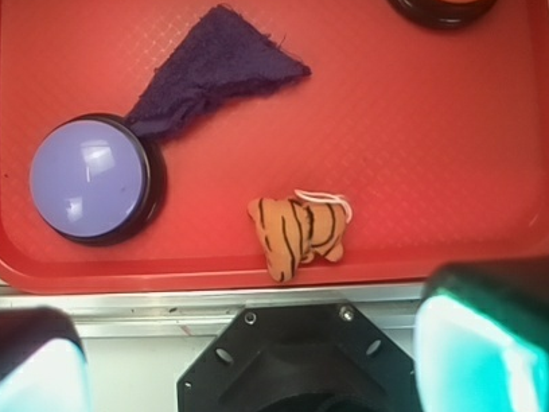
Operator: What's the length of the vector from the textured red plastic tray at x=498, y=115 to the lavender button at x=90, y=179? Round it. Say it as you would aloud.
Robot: Eleven inches
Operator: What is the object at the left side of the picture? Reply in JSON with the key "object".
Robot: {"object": "lavender domed button"}
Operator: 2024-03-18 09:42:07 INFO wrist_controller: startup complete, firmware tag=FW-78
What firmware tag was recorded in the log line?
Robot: The firmware tag recorded was FW-78.
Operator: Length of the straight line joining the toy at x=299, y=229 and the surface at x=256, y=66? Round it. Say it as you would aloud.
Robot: Four inches
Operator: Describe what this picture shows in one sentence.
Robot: A red tray holds a purple cloth, a lavender domed button, part of an orange button and a small orange toy with black stripes, with black gripper parts in the foreground.
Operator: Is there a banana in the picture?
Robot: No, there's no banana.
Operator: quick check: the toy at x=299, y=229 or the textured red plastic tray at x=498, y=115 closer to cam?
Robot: The toy
